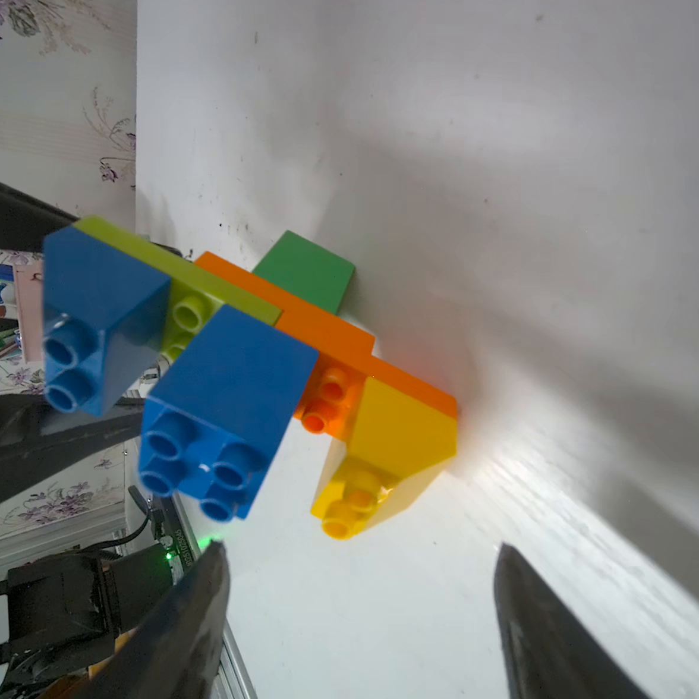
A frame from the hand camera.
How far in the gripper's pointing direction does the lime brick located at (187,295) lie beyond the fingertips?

0.050 m

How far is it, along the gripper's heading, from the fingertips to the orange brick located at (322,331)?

0.050 m

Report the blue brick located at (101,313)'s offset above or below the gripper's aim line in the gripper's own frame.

0.048 m up

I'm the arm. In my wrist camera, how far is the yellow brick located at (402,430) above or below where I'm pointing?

0.016 m up

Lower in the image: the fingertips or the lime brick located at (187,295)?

The fingertips

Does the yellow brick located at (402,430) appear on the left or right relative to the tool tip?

Right

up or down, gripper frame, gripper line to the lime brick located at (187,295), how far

0.045 m up

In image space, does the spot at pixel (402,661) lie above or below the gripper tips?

Below

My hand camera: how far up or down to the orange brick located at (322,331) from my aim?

0.035 m up

